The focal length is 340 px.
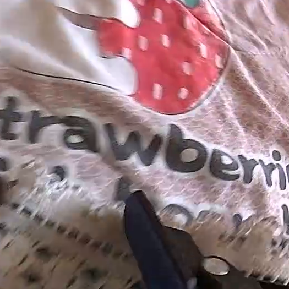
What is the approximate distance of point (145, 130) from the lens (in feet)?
0.495

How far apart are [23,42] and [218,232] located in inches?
5.02

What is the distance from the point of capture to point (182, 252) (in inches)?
3.58

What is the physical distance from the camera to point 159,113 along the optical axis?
0.517ft

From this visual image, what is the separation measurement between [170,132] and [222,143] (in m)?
0.029

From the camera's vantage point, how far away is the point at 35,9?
164mm

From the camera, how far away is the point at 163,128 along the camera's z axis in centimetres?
15.4

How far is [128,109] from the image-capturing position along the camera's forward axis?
15.1cm

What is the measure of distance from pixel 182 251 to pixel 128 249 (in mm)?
37

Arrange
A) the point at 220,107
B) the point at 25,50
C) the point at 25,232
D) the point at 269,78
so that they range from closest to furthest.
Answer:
the point at 25,232, the point at 25,50, the point at 220,107, the point at 269,78

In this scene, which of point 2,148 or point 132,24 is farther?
point 132,24

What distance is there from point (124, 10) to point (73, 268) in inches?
5.30

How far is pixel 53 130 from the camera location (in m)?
0.139

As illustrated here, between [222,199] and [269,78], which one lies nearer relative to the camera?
[222,199]

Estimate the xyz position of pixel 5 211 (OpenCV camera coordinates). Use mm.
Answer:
(-49, 25, 115)

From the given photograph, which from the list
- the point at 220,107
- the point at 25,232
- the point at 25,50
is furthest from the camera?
the point at 220,107

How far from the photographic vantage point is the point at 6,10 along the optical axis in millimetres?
160

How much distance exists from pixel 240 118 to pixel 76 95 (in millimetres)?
89

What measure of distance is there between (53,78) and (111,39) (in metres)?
0.039

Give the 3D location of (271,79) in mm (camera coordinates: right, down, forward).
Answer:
(81, -37, 197)

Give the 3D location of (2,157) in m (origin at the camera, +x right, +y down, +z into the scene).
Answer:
(-0.057, 0.006, 0.128)

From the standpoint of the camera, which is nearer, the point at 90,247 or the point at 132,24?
the point at 90,247

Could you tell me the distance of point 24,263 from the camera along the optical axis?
0.107 metres
